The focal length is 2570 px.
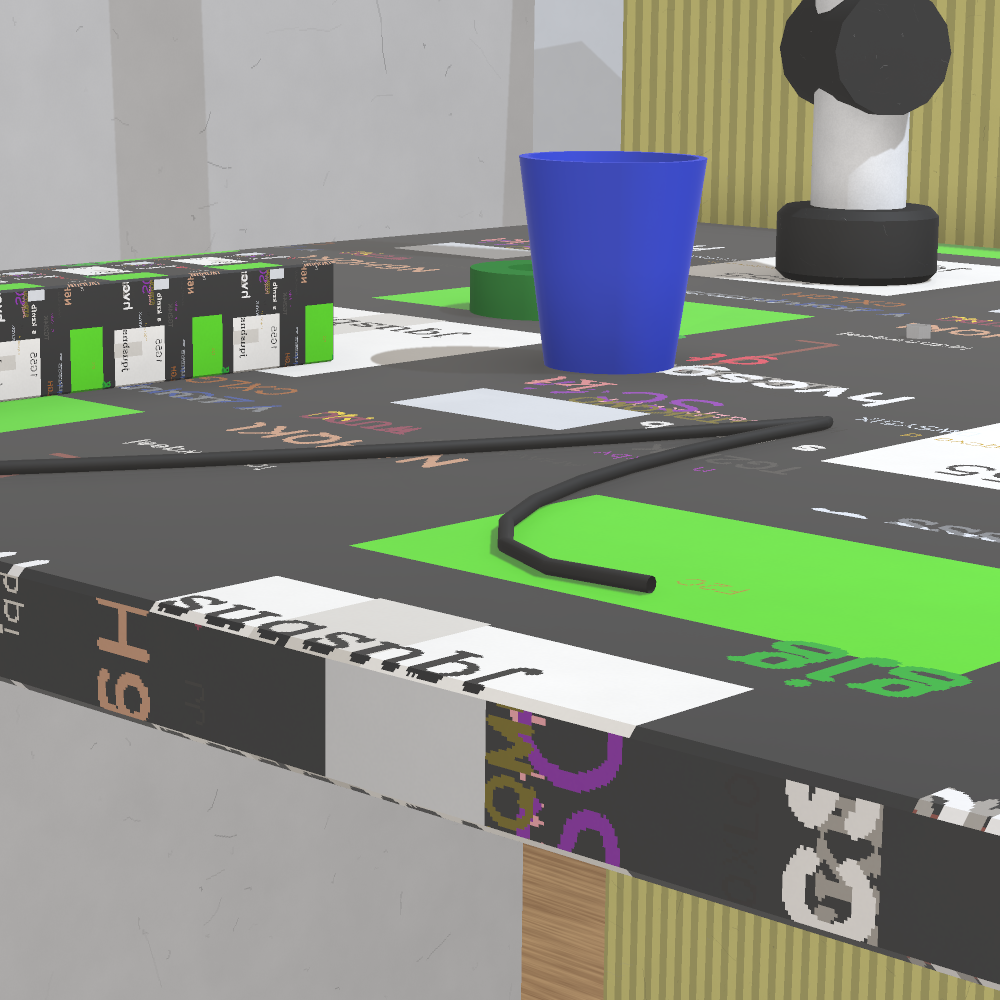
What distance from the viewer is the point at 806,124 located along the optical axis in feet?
4.887

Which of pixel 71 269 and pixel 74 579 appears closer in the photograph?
pixel 74 579

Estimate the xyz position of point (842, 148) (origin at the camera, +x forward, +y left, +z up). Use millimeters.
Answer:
(1222, -163, 167)

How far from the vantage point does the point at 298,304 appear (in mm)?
936

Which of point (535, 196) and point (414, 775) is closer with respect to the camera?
point (414, 775)

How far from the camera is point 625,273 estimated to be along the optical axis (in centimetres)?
91.6

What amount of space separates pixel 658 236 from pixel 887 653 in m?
0.397

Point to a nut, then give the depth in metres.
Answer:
(918, 331), 1.030 metres

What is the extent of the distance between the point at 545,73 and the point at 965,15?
2758 mm

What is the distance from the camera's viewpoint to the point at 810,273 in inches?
48.17

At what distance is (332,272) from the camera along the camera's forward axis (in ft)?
3.102

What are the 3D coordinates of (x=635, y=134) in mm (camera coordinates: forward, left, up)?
(1577, -83, 225)

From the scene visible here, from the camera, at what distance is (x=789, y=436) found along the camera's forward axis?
80.0cm

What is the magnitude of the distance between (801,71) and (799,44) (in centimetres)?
1.3

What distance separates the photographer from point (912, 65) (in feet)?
3.957

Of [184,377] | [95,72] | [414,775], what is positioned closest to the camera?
[414,775]

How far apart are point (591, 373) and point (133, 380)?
0.542 feet

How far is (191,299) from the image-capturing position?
90.1 cm
